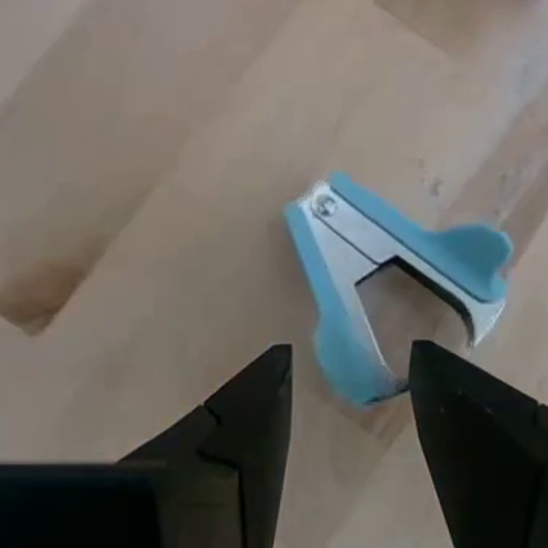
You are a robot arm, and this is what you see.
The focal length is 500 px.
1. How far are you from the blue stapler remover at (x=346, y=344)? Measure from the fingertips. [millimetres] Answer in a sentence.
The straight-line distance between the gripper tips and the blue stapler remover at (x=346, y=344) is 4 millimetres.
